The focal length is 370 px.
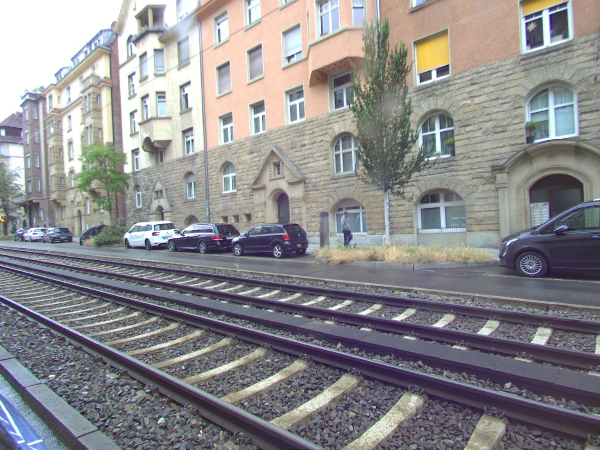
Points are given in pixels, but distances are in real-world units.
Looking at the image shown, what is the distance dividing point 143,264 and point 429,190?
12.0 metres

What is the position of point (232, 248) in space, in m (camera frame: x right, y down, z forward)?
(-3.09, 1.05, 17.21)

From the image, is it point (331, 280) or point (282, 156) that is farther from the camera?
point (282, 156)

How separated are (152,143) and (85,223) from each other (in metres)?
18.2

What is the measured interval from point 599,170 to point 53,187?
52075 mm

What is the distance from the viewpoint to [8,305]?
739 centimetres

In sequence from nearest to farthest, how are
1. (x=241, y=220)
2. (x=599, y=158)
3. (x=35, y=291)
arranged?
1. (x=35, y=291)
2. (x=599, y=158)
3. (x=241, y=220)

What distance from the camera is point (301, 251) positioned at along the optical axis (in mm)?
16161

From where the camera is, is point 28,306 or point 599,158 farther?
point 599,158

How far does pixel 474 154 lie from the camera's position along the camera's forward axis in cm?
1458

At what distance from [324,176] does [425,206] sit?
17.9 ft

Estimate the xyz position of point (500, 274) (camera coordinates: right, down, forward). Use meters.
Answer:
(5.39, 1.30, 10.05)

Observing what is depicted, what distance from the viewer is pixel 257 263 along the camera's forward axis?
14.5m

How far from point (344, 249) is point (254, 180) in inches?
382

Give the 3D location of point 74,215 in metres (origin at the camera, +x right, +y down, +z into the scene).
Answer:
(-25.87, -1.11, 43.05)

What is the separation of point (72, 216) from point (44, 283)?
39.1 metres

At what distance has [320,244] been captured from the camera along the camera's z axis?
659 inches

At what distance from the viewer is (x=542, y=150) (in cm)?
1312

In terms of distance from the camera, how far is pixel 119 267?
14228 mm

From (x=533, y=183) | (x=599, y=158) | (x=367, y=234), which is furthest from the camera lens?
(x=367, y=234)

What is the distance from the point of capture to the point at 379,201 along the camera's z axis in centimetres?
1746

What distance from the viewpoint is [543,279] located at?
9166mm

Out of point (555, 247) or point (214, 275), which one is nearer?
point (555, 247)
